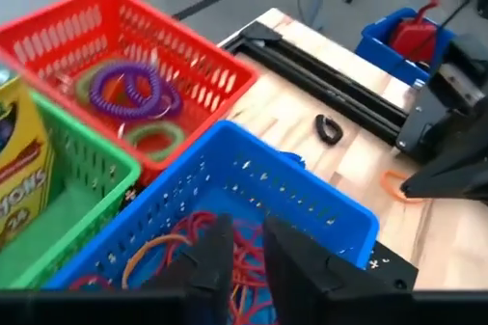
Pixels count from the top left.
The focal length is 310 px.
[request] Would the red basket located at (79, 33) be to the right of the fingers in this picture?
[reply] Nope.
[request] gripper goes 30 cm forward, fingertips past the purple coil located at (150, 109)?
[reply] Yep.
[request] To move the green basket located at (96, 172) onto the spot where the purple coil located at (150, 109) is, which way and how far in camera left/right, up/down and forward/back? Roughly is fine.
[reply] 2 cm right, then 5 cm up, then 4 cm forward.
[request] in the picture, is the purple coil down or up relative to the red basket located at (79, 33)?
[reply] Down.
